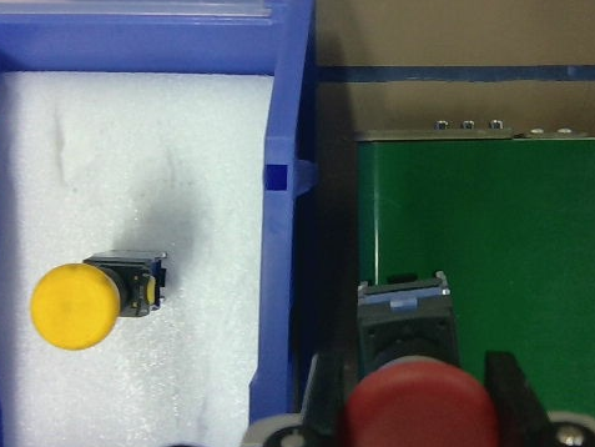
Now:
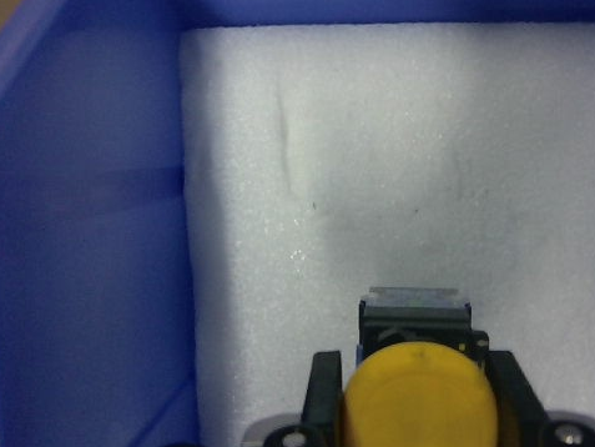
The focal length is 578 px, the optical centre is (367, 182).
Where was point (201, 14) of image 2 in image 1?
[8, 63]
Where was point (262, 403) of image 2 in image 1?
hidden
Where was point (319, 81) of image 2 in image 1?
[83, 108]
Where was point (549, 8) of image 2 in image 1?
[227, 65]
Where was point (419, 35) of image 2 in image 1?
[149, 80]
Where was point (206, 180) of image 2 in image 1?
[5, 171]
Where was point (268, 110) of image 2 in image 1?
[48, 126]
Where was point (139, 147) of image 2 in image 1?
out of view
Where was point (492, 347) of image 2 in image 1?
[192, 288]
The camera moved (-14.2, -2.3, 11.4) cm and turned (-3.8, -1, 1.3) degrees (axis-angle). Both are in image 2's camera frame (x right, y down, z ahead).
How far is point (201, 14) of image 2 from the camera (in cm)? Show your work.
In image 1: (8, 63)
Lens distortion: small
Corrected for the turn = (8, 63) rotated by (3.8, 1, -1.3) degrees = (13, 32)
Disparity in x = 13 - 201 = -188 px
Pixels from centre = 13 - 367 = -354 px
Depth = (focal length * move right - pixels from centre * move ahead) / disparity = (578 * (-14.2) - (-354) * 11.4) / (-188) = (-8207.6 - (-4035.6)) / (-188) = -4172 / (-188) = 22.2 cm
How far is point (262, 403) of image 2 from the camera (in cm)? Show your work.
In image 1: hidden, so can't triangulate
Estimated depth: about 22.7 cm
